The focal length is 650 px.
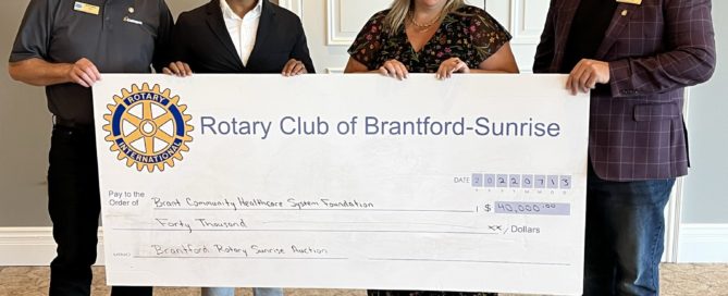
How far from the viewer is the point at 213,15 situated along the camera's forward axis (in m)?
2.04

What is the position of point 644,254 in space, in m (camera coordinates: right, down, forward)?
(0.76, 0.29, 1.76)

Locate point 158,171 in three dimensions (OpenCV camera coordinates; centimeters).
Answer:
(-59, 7, 187)

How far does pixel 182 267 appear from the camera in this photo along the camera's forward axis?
1.94 m

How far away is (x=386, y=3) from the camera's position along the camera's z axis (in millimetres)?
2850

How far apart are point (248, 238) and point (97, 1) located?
0.88 m

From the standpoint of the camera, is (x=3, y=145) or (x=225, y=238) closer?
(x=225, y=238)

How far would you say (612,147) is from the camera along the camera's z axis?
1715 mm

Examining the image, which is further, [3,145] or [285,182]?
[3,145]

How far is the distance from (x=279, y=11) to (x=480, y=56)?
27.2 inches

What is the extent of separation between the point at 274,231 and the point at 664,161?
108 cm

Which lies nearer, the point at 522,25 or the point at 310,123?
the point at 310,123

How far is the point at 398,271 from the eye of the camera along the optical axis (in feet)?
6.19

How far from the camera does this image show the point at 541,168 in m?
1.77

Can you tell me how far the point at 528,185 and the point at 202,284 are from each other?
0.99m

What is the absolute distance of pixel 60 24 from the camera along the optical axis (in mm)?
1988

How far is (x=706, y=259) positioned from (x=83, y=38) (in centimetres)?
285

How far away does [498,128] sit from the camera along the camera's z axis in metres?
1.76

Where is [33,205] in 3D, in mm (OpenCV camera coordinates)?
(-1567, 271, 3084)

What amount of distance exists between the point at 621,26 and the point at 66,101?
162 cm

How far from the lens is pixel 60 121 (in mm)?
2049
